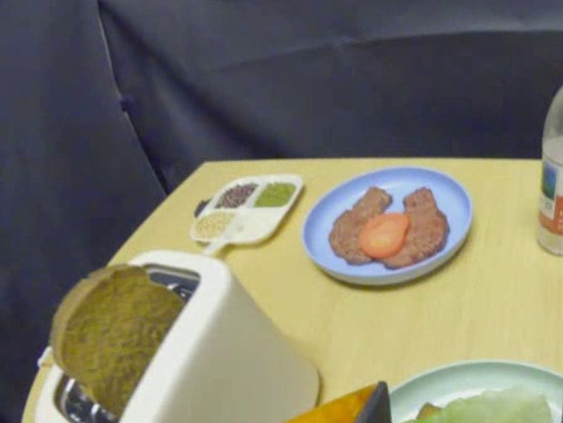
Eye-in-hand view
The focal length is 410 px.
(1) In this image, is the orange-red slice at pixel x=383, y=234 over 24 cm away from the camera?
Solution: yes
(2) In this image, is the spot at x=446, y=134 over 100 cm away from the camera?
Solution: no
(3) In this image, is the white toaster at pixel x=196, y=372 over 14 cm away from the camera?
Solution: yes
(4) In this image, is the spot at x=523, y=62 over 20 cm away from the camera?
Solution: yes
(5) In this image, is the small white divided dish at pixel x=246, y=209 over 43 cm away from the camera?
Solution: yes
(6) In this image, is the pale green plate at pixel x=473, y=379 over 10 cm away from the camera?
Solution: yes
